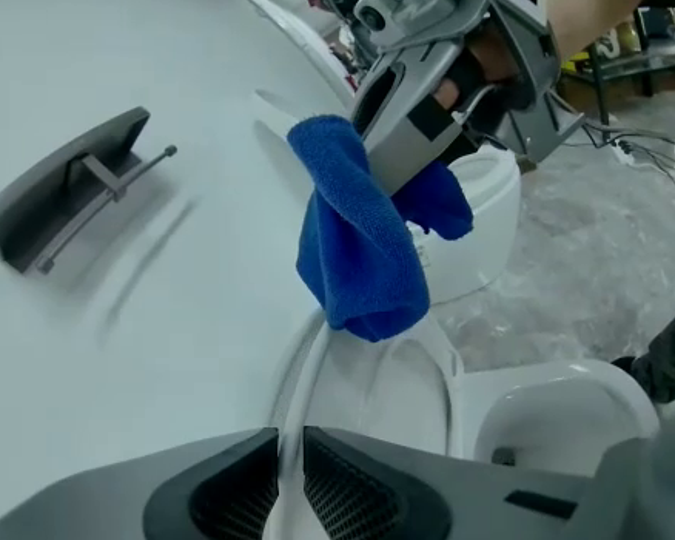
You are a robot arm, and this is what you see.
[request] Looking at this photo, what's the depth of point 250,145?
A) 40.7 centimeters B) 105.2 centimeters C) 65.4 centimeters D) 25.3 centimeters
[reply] C)
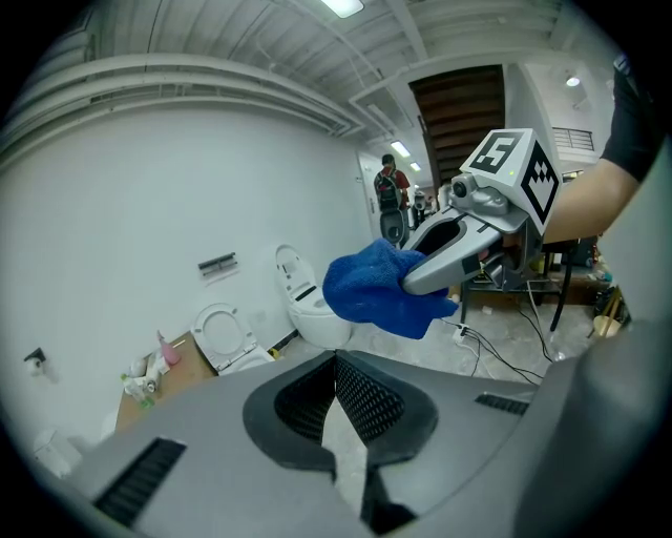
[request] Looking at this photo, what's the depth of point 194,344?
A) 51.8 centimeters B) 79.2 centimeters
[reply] B)
